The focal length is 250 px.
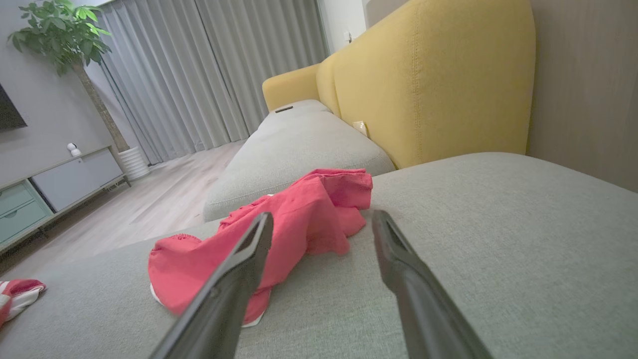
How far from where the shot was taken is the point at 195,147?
3688 mm

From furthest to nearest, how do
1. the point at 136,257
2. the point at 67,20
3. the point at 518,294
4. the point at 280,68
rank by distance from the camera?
the point at 280,68 > the point at 67,20 > the point at 136,257 > the point at 518,294

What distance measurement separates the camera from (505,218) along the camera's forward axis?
26.7cm

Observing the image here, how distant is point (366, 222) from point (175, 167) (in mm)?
3336

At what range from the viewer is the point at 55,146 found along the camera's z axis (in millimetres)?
2319

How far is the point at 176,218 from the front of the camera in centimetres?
153.8

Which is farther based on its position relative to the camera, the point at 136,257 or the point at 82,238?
the point at 82,238

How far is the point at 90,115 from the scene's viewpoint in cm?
280.0

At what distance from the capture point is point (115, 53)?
3084 millimetres

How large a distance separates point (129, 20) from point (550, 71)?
4278mm

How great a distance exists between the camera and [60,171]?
1949 millimetres

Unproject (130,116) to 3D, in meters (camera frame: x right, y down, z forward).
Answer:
(-2.684, -1.172, 3.422)

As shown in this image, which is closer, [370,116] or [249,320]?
[249,320]

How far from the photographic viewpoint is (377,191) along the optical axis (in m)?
0.397

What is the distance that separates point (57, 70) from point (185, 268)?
3.727m

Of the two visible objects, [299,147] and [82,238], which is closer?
[299,147]

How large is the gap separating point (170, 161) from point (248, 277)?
4144 millimetres

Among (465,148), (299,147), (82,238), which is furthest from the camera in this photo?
(82,238)

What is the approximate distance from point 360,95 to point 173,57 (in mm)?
3409

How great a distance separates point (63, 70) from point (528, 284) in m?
4.003

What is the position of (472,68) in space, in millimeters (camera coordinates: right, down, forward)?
(323, -277, 508)

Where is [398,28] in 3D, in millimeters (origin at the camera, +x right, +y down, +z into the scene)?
(177, -384, 543)

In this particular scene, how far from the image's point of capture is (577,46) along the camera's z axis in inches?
17.42
